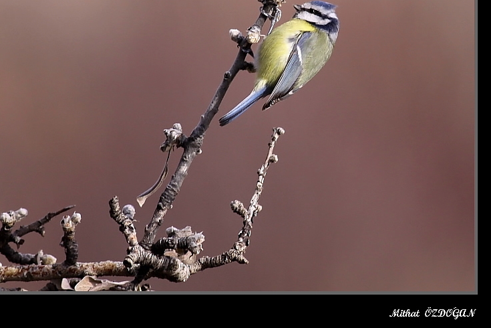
<question>Find the depth of the blue tit.
A) 209.7 cm
B) 104.5 cm
C) 25.9 cm
D) 52.1 cm</question>
<answer>D</answer>
<question>What's the real length of the blue tit, longest dimension?
A) 5.1 cm
B) 50.6 cm
C) 11.0 cm
D) 23.6 cm</question>
<answer>C</answer>
<question>With the gripper opened to 2 cm, will the blue tit fit between the fingers?
A) No
B) Yes</question>
<answer>A</answer>
